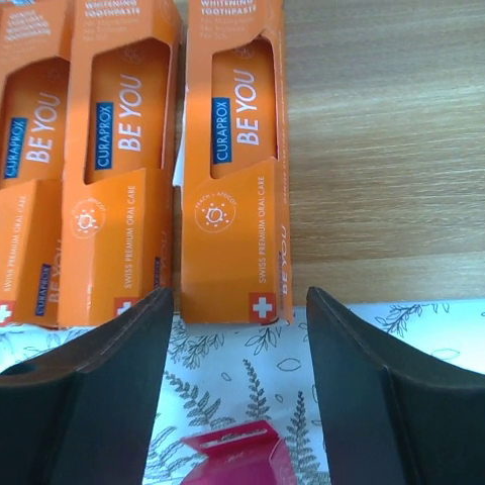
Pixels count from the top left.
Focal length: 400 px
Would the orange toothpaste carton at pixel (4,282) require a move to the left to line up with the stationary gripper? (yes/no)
no
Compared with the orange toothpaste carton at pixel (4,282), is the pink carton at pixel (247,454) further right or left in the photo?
right
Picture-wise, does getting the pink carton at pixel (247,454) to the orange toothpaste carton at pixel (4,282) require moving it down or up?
up
